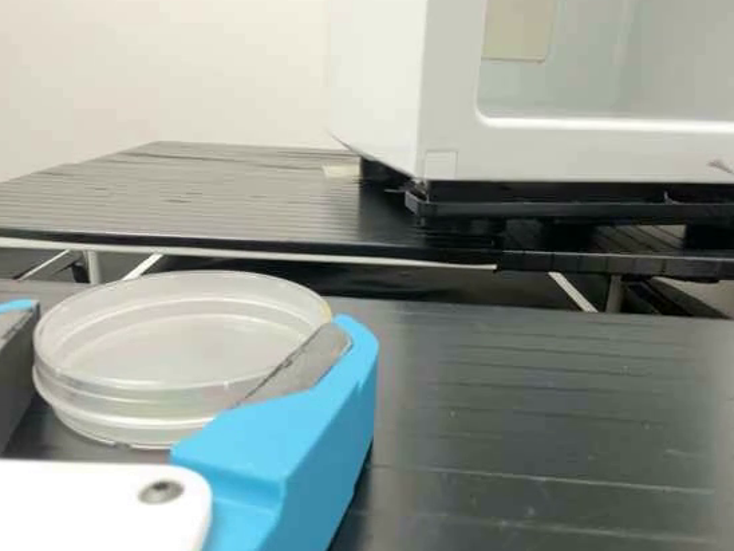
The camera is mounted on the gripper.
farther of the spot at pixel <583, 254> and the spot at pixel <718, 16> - the spot at pixel <718, 16>
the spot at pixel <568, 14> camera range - 598 mm
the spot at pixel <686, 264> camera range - 385 mm
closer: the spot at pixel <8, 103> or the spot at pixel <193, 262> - the spot at pixel <193, 262>
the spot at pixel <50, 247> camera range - 392 mm
